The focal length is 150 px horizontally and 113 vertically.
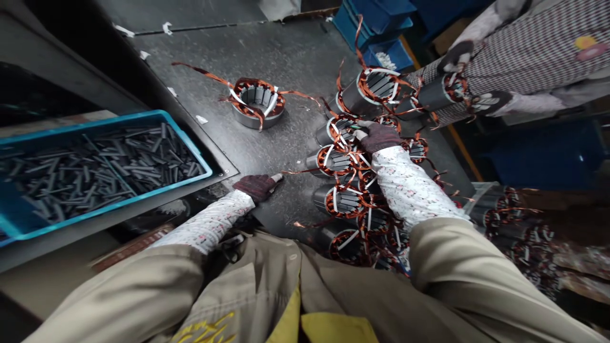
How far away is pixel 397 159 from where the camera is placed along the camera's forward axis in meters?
0.34

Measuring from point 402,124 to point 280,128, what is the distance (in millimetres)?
585

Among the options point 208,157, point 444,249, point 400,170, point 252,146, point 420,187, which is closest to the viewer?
point 444,249

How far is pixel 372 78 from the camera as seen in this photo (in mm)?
398

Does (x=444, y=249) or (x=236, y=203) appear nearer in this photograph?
(x=444, y=249)

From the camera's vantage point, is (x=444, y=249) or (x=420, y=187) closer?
(x=444, y=249)

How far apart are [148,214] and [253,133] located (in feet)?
3.24

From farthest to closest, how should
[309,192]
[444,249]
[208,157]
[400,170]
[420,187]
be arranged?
[309,192] > [208,157] > [400,170] > [420,187] > [444,249]

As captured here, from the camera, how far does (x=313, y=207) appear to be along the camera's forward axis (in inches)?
19.39

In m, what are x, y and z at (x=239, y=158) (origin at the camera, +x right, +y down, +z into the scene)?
(-0.185, -0.052, 0.435)

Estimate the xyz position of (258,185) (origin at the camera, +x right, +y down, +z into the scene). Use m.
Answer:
(-0.113, 0.046, 0.384)

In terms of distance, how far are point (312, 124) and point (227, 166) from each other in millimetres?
324

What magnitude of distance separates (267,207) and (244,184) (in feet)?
0.41

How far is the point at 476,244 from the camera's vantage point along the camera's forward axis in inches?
7.76

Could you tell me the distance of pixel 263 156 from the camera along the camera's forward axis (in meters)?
0.45

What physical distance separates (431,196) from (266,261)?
0.33m

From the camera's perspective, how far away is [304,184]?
48.7 cm

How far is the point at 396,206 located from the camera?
32.3 centimetres

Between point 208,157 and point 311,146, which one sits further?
point 311,146

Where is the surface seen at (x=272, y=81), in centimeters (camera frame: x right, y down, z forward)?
(-9.4, -37.9, 47.0)

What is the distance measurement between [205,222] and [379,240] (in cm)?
47.7

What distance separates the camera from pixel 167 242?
218mm

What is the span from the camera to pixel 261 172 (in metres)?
0.45
